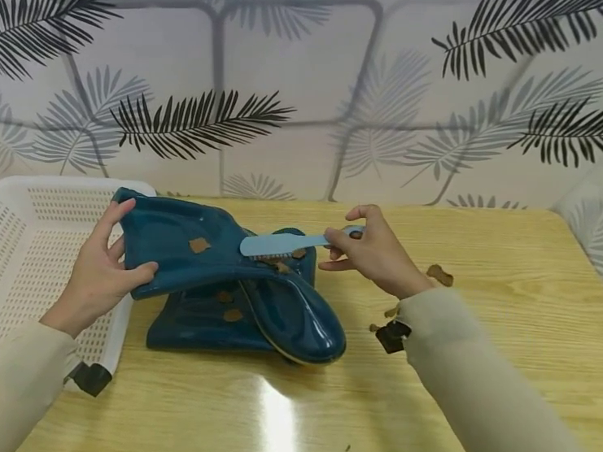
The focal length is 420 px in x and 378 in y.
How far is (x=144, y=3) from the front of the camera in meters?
0.451

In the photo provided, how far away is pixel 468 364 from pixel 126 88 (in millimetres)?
528

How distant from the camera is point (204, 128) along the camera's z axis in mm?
621

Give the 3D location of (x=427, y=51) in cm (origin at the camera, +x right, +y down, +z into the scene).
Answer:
(15.3, -24.3, 56.0)

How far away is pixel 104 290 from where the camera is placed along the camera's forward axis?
0.376 m

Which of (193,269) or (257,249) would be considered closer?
(193,269)

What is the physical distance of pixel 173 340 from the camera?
577mm

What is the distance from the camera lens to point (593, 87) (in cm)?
63.9

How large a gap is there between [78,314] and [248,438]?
0.294m

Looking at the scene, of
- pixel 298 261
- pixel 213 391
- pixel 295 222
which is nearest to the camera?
pixel 213 391

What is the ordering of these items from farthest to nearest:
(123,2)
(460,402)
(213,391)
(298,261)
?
(298,261) → (213,391) → (123,2) → (460,402)

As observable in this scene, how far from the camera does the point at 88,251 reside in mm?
394

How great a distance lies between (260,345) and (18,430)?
0.285 m

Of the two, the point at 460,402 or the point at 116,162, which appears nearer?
the point at 460,402

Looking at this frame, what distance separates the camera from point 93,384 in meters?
0.399

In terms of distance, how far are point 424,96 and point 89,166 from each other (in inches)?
21.03

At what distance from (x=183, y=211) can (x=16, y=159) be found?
1.191 feet

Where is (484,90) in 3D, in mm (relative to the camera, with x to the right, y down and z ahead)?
(240, -203, 622)

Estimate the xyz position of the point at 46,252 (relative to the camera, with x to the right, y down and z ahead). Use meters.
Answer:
(-0.431, 0.053, 0.650)

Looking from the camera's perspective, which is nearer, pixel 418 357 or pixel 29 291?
pixel 418 357

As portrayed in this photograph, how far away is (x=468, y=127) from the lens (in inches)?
26.70

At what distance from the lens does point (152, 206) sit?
0.512m

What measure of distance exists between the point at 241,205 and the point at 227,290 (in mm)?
195
